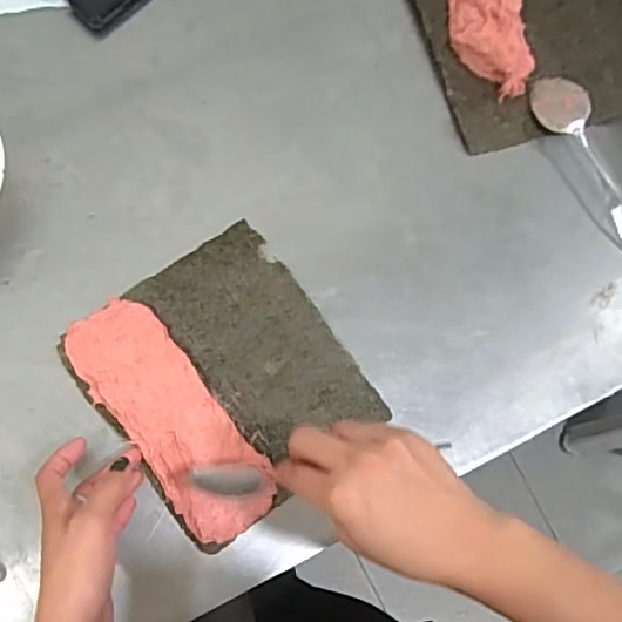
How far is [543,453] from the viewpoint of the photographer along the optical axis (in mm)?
1422

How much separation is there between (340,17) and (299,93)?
0.267 ft

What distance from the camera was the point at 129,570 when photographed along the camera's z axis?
1.408 feet

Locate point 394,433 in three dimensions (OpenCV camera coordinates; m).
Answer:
(0.045, 0.072, 0.368)

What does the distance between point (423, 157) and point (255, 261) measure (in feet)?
0.573

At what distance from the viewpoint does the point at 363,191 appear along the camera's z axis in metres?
0.574

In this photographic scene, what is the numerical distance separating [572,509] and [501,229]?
3.307ft

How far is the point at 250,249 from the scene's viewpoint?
1.728 feet

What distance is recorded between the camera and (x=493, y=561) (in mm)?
336

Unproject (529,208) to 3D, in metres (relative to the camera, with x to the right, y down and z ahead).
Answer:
(0.177, -0.076, 0.613)

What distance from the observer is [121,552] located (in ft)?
1.418

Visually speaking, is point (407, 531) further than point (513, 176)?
No

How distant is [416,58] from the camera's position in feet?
2.059

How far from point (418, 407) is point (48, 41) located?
41.3 cm

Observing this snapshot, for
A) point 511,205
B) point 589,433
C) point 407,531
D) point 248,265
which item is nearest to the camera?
point 407,531

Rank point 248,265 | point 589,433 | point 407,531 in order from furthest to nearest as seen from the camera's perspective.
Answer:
point 589,433 → point 248,265 → point 407,531

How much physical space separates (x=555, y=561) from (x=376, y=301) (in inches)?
10.39

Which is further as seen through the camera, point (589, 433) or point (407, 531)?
point (589, 433)

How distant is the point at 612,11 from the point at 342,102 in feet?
0.799

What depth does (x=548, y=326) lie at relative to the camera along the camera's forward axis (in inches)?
22.88

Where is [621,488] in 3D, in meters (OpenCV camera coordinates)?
(0.635, 0.387, 1.422)

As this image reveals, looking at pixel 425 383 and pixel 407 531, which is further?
pixel 425 383

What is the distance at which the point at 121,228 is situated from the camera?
1.684 ft
